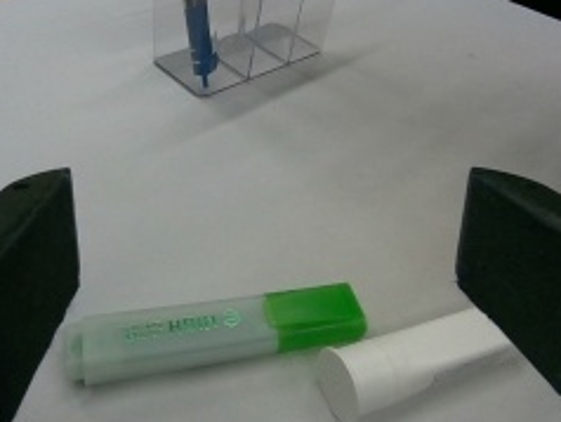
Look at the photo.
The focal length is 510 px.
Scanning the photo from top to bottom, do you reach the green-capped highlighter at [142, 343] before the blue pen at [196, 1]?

no

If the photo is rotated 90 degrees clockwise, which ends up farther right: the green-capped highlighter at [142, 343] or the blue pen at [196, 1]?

the blue pen

